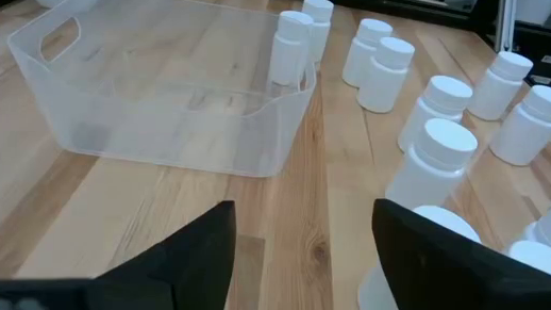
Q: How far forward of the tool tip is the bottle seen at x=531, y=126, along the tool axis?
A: Approx. 0.207 meters
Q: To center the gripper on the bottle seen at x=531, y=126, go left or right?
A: Right
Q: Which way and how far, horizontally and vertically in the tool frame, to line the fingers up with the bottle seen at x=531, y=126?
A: Right 0.222 meters, then down 0.026 meters
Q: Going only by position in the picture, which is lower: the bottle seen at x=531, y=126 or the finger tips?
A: The finger tips
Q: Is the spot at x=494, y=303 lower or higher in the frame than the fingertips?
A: Lower
